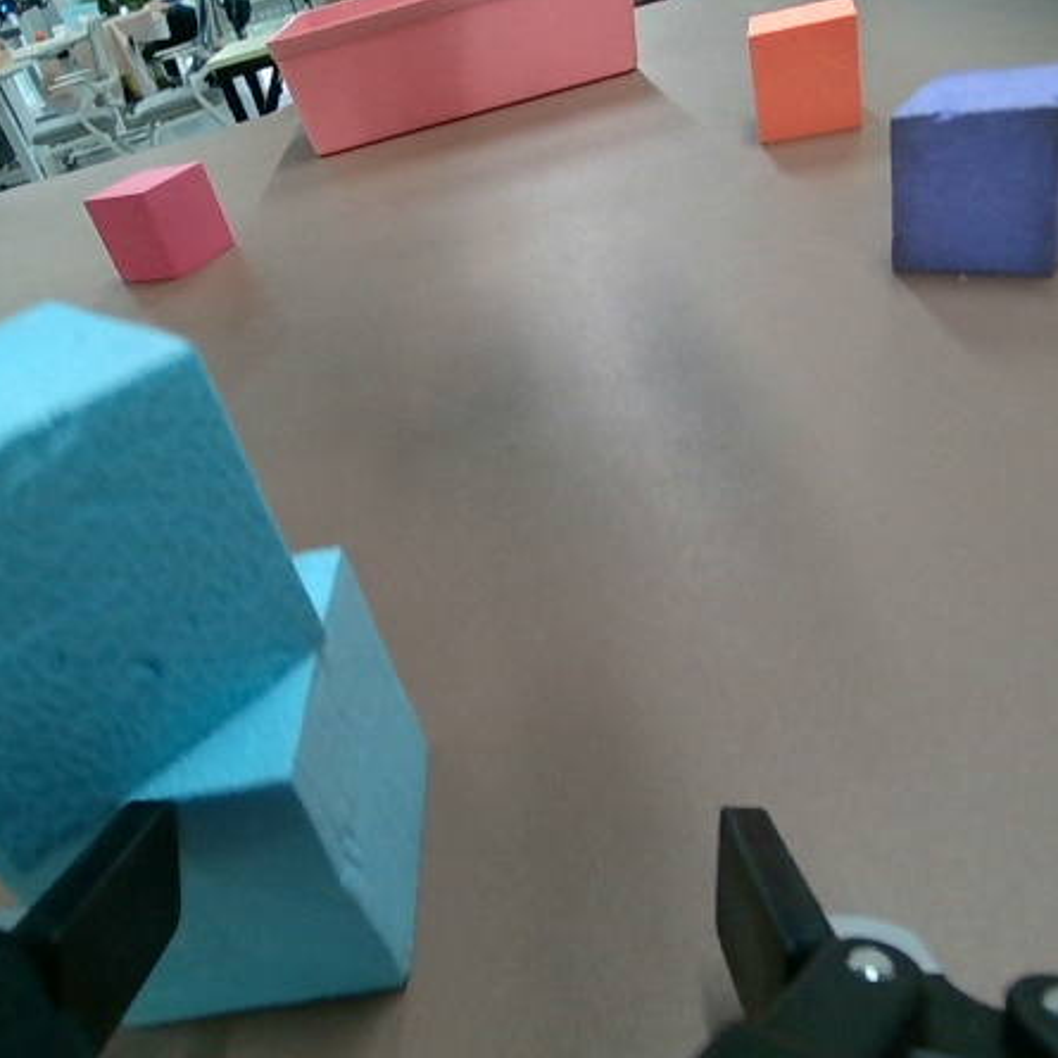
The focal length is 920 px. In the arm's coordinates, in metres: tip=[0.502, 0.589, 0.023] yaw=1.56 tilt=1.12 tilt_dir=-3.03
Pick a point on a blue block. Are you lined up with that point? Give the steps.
Blue block: at (22, 540)
Spot straight below the gripper: (501, 924)
Offset right in the picture ≈ -0.039 m
Offset up in the picture ≈ -0.003 m
Picture right, in the arm's axes = (cos(yaw), sin(yaw)) = (cos(1.56), sin(1.56)) = (0.011, 1.000)
Picture up, in the arm's axes = (-sin(yaw), cos(yaw)) = (-1.000, 0.011)
Move = offset right × picture right + offset up × picture up = -0.039 × (0.011, 1.000) + (-0.003) × (-1.000, 0.011) = (0.003, -0.039) m
New position = tip + move = (0.502, 0.589) + (0.003, -0.039) = (0.505, 0.550) m
Length of the move = √(0.003² + (-0.039)²) = 0.039 m
Lined up (within 0.02 m)? 0.039 ≥ 0.02, so no
